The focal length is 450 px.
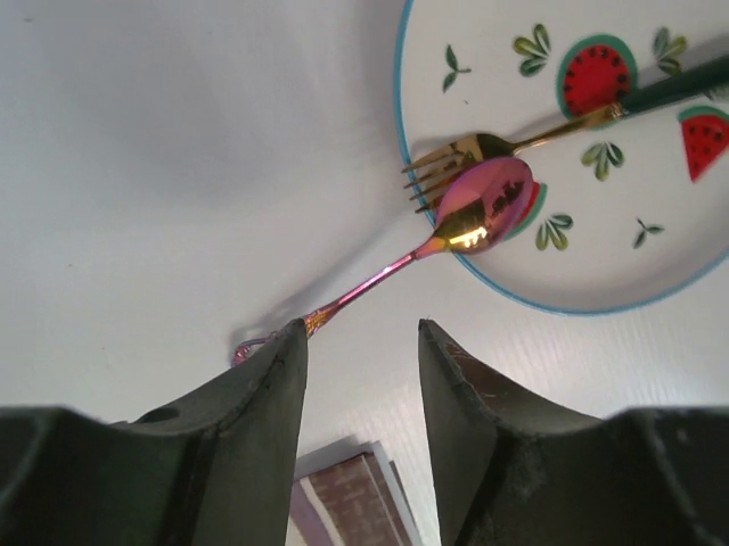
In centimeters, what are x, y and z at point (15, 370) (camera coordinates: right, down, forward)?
(-15.7, 4.3, 19.5)

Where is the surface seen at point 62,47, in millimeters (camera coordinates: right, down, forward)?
(-119, -89, 171)

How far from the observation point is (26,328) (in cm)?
19.2

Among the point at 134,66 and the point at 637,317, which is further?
the point at 637,317

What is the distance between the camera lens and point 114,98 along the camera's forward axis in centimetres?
17.8

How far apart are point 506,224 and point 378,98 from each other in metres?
0.080

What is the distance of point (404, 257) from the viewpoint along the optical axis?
0.676 feet

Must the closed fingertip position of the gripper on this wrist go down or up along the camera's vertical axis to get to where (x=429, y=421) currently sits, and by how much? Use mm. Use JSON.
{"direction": "down", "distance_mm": 22}

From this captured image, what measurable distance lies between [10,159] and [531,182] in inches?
8.65

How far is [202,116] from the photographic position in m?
0.185

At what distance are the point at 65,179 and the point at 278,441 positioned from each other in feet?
0.506

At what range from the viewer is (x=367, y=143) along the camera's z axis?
199mm

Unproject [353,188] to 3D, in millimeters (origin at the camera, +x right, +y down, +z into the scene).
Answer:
(-7, -39, 202)

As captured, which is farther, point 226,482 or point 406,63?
point 406,63

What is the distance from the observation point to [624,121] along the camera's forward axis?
210 mm

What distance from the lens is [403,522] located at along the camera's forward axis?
9.81 inches

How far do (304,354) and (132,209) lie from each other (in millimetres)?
110

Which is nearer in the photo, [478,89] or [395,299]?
[478,89]

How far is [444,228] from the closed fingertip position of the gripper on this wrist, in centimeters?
6.7

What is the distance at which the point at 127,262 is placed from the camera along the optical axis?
7.59 inches

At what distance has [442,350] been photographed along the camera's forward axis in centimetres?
11.1

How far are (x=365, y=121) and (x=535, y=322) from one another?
0.445 feet

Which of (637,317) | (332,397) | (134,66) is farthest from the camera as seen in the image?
(637,317)

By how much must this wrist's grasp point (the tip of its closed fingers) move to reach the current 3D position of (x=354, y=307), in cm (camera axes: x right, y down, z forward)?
(-0.4, -0.2, 6.6)

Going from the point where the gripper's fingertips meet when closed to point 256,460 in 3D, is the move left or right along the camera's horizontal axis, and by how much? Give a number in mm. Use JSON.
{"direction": "left", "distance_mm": 18}

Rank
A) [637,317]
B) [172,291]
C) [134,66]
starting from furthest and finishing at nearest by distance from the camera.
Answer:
[637,317] > [172,291] > [134,66]

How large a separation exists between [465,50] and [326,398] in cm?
17.5
